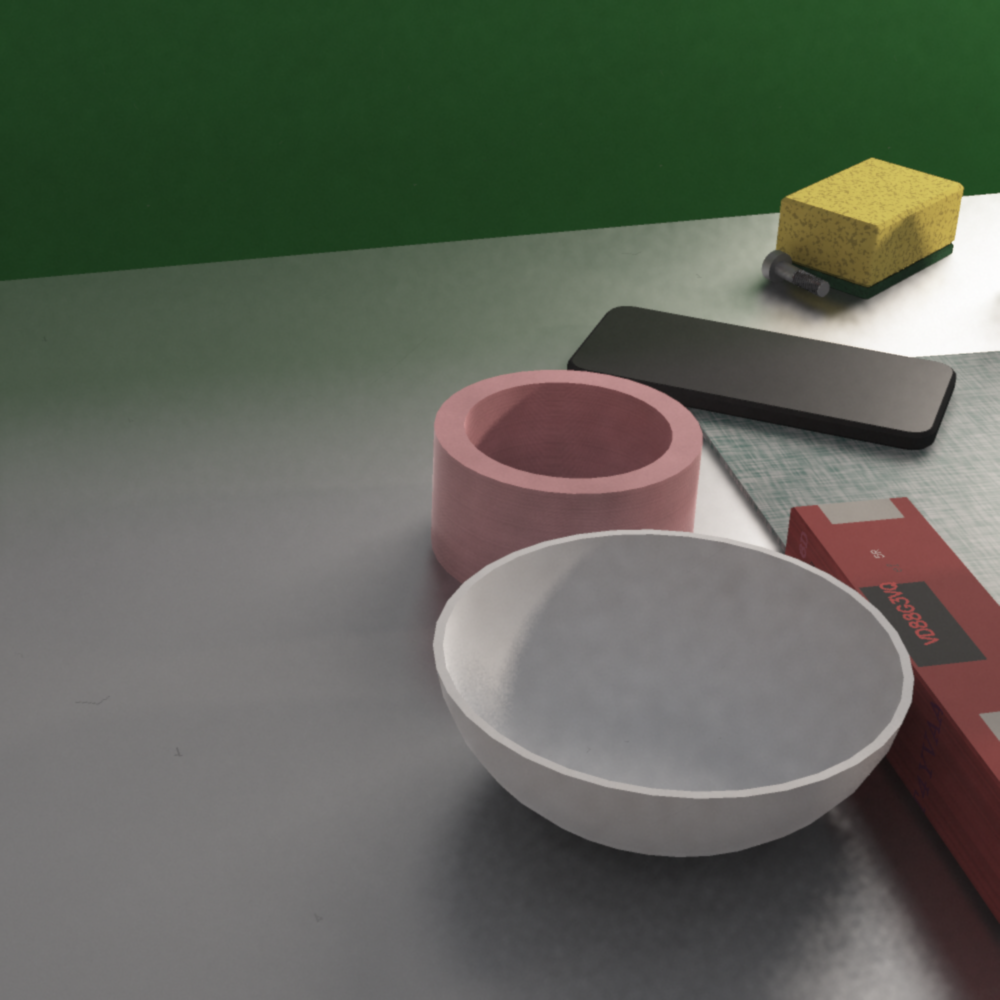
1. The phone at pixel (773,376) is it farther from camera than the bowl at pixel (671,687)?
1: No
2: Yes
2: Yes
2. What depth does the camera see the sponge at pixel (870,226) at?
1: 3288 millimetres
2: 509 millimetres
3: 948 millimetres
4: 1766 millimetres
3: 948 millimetres
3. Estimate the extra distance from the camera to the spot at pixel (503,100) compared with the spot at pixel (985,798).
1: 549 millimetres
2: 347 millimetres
1: 549 millimetres
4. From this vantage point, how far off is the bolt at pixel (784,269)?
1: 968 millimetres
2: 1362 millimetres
1: 968 millimetres
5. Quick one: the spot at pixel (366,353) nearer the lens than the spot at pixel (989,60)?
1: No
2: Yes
2: Yes
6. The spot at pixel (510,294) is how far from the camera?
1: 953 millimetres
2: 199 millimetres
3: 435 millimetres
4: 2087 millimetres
1: 953 millimetres
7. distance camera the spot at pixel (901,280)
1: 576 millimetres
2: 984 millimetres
2: 984 millimetres
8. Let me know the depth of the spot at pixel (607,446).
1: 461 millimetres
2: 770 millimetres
2: 770 millimetres
